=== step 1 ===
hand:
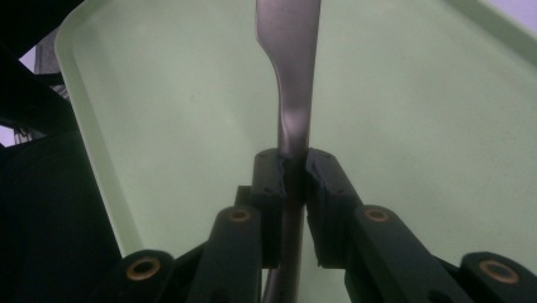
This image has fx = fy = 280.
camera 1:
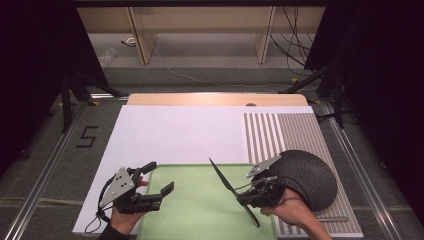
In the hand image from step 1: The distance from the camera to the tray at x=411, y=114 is 161 millimeters.
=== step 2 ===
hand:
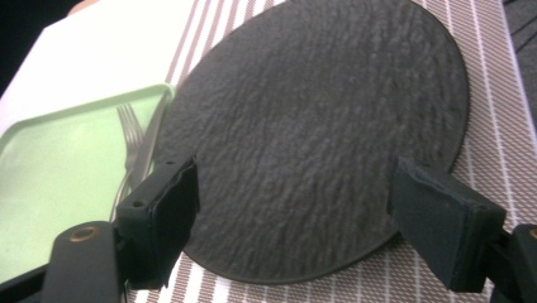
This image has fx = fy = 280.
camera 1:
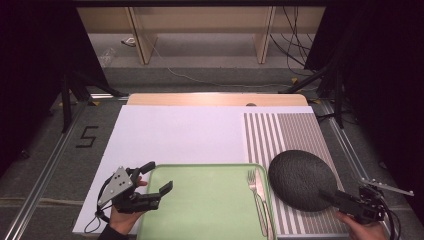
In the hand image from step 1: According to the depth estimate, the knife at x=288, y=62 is 76 millimeters from the camera.
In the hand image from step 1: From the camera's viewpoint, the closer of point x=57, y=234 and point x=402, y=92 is point x=402, y=92.
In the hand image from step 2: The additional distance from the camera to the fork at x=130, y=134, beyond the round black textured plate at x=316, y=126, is 110 millimeters.
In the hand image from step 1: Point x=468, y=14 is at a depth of 163 millimeters.
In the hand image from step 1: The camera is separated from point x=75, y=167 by 231 millimeters.
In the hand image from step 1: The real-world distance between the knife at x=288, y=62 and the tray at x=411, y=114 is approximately 115 millimeters.
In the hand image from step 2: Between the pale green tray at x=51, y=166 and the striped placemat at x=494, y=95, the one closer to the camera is the striped placemat.
